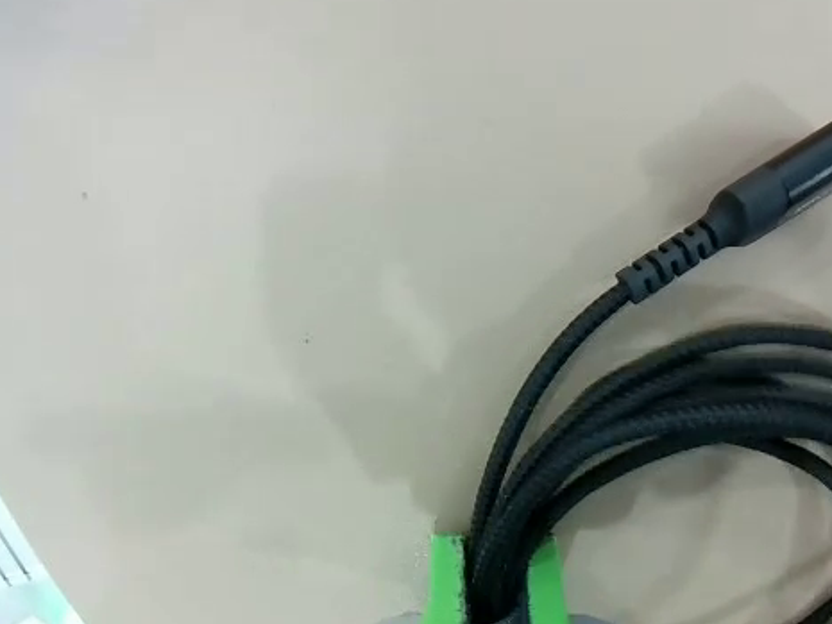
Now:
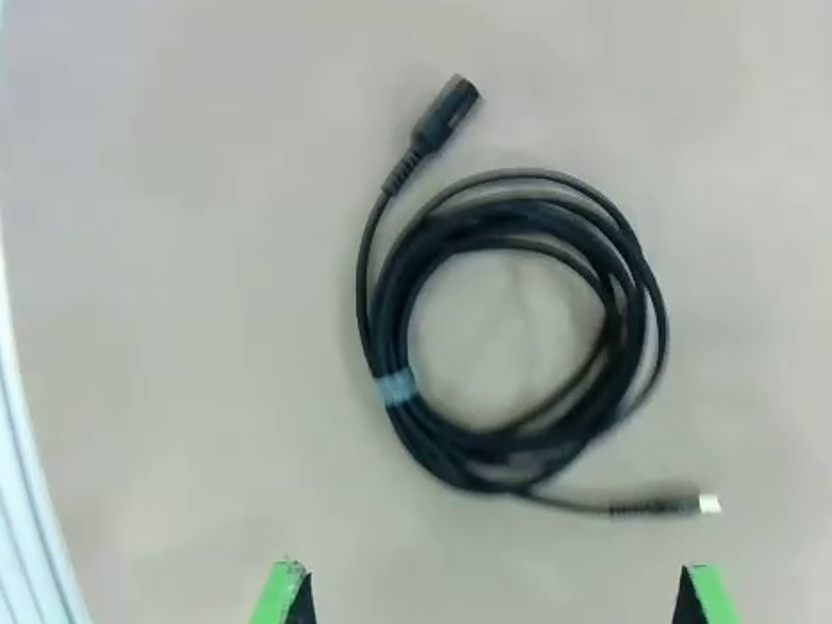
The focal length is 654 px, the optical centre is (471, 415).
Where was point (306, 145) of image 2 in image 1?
out of view
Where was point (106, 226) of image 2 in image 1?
out of view
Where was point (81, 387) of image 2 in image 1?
out of view
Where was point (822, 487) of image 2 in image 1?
out of view
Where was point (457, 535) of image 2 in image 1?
out of view
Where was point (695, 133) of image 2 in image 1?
out of view
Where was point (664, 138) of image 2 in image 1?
out of view
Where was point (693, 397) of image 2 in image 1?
out of view
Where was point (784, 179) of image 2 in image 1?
out of view
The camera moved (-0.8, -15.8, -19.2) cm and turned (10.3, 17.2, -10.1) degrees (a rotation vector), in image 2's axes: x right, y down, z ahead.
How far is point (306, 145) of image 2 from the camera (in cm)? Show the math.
In image 1: out of view, so can't triangulate
Estimated depth: about 25.1 cm
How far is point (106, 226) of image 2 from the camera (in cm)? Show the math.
In image 1: out of view, so can't triangulate
Estimated depth: about 24.6 cm
